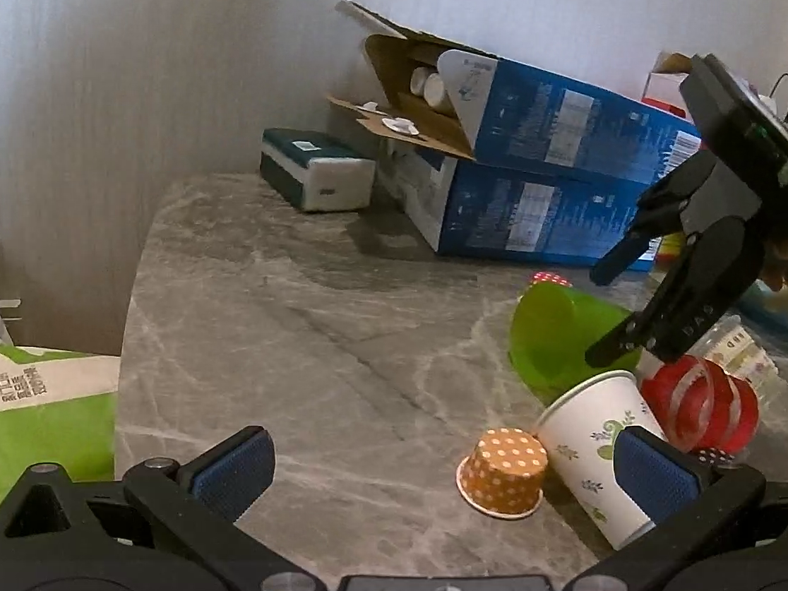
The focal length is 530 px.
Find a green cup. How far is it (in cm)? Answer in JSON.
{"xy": [558, 320], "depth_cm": 35.1}
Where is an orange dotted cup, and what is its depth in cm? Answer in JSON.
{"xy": [499, 476], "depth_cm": 25.3}
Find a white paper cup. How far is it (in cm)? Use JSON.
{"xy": [577, 428], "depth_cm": 25.7}
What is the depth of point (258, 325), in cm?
36.0
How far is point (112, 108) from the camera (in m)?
0.524
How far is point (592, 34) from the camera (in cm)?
73.4
